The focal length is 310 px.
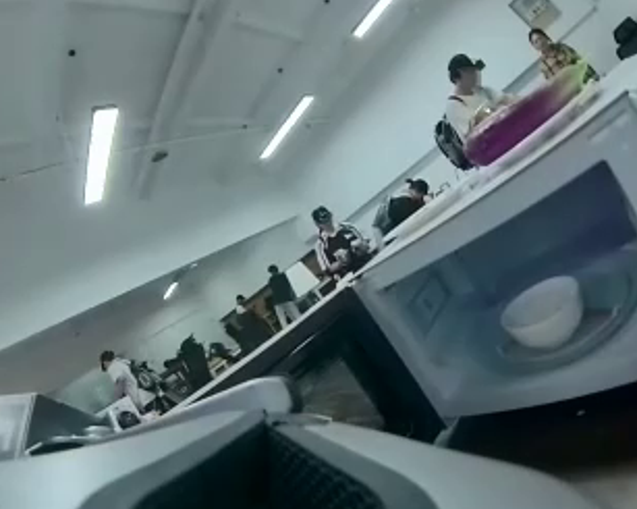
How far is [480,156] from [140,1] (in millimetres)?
3036

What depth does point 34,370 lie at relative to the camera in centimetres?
306.5

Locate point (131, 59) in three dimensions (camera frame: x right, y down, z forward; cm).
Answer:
(-170.1, -187.2, 235.3)

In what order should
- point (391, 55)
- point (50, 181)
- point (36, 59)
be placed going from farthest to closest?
1. point (391, 55)
2. point (50, 181)
3. point (36, 59)

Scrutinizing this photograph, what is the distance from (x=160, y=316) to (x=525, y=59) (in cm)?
586.3

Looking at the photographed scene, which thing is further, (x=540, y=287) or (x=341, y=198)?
(x=341, y=198)

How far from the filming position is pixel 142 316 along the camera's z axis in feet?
13.85

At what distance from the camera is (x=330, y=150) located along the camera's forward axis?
4.75 metres

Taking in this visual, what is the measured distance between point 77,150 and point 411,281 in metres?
3.76

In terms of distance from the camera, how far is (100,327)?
380.6cm

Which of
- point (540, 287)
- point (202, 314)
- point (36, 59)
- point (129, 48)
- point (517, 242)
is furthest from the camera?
point (202, 314)

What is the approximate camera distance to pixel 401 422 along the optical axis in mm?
368

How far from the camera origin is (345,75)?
4121mm

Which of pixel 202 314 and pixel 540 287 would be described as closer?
pixel 540 287

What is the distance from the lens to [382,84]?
3.97 m

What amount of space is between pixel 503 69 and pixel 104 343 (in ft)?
20.43

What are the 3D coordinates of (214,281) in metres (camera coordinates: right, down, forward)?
(-1.675, 0.442, 4.879)

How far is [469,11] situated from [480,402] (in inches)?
171.58

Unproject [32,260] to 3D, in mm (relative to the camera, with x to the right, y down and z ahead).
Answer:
(-3460, 70, 2884)

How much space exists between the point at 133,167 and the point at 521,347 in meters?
4.18

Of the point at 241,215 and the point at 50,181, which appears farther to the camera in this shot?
the point at 241,215

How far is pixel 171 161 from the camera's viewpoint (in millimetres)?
3763

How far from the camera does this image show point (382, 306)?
39.3 cm
